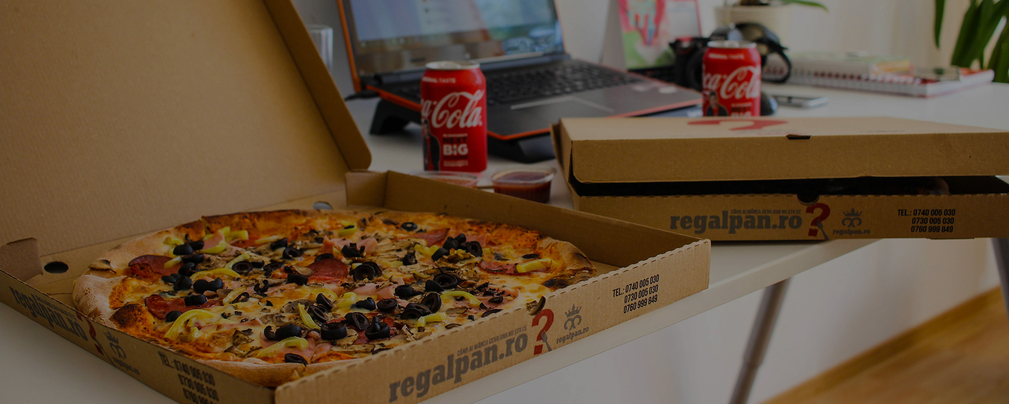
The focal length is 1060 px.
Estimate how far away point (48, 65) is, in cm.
87.7
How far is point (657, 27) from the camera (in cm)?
157.8
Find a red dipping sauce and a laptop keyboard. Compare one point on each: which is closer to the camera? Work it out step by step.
Red dipping sauce: at (524, 183), depth ≈ 95.6 cm
Laptop keyboard: at (542, 82), depth ≈ 130.9 cm
Depths: 95.6 < 130.9
Answer: red dipping sauce
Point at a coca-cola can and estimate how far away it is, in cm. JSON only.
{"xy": [454, 116], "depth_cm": 98.7}
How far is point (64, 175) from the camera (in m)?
0.858
